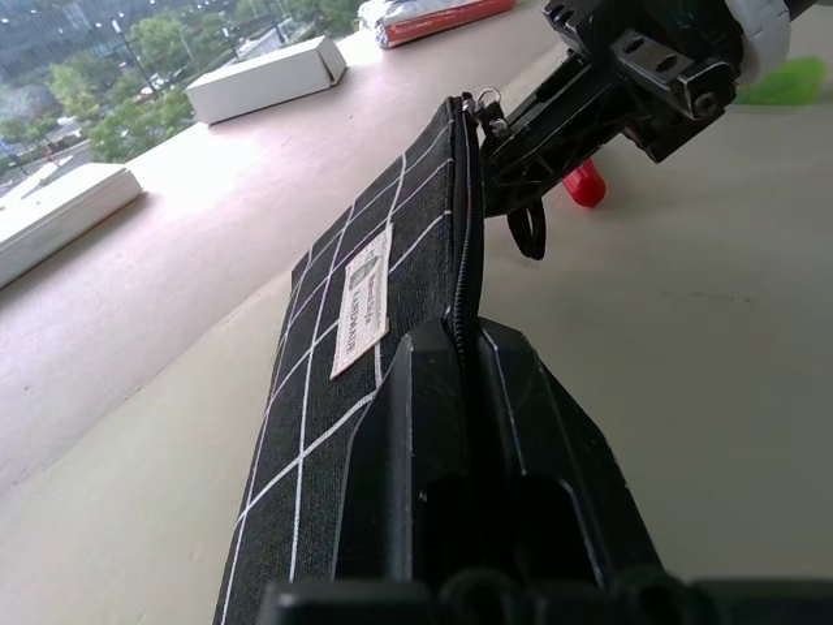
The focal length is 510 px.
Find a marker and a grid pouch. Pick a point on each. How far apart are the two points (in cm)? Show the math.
Marker: pixel (585, 185), depth ≈ 22.4 cm
Grid pouch: pixel (376, 280), depth ≈ 15.5 cm
Offset across the image ≈ 9.8 cm
Depth offset = 22.4 − 15.5 = 6.9 cm
Distance = √(offset across the image² + depth offset²) = √(9.8² + 6.9²) = 12.0 cm
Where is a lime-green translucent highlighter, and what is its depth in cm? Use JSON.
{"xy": [788, 86], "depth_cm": 24.3}
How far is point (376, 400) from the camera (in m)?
0.08
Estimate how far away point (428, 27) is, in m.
0.53
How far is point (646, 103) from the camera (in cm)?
15.9
